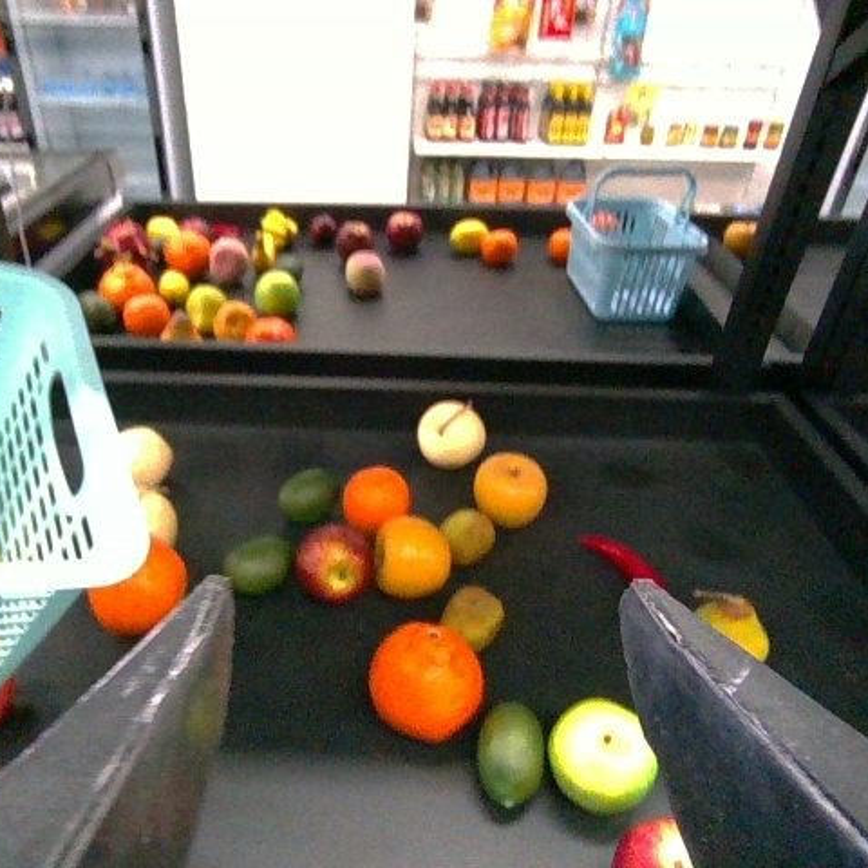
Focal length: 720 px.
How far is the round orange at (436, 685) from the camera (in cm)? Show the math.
True size ~ 9.8 cm
Opposite edges: (374, 655), (478, 706)
Size in the image = sqrt((478 - 374)**2 + (706 - 655)**2) = 116 px
Distance from the camera = focal length * true size / size in the image = 720 * 9.8 / 116 = 60.8 cm
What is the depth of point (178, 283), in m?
1.36
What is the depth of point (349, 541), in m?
0.73
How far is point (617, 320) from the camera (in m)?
1.37
